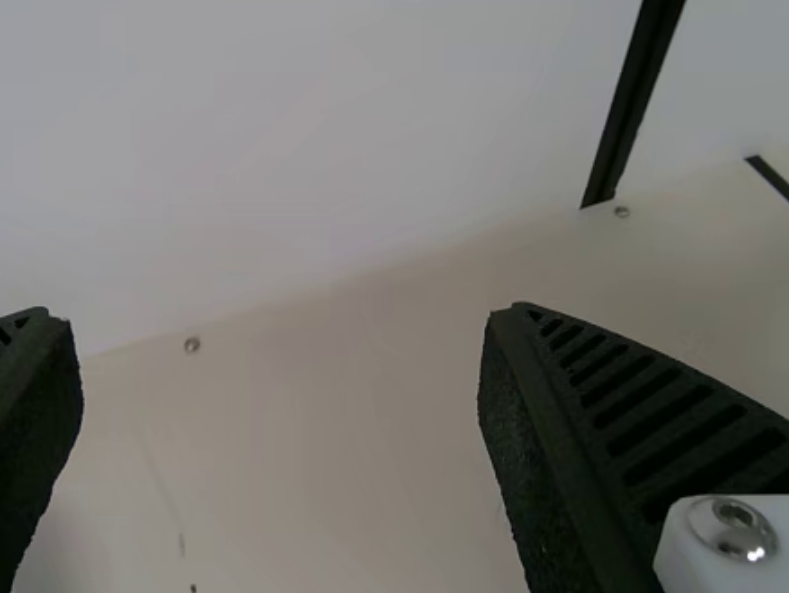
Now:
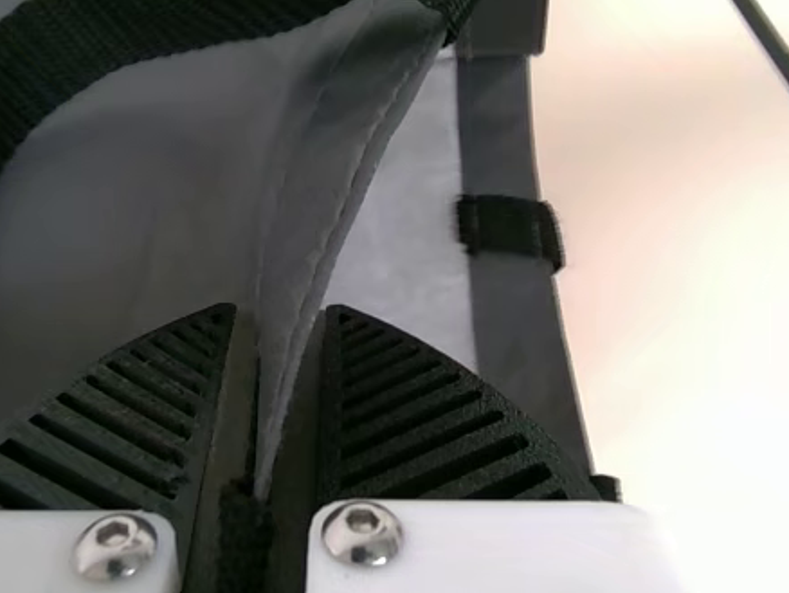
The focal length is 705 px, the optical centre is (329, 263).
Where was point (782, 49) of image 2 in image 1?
out of view
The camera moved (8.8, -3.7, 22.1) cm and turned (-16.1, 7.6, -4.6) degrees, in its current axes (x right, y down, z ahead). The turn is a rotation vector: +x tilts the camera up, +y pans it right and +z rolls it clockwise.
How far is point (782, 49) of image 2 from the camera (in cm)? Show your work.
In image 1: out of view, so can't triangulate
Depth ≈ 46.8 cm
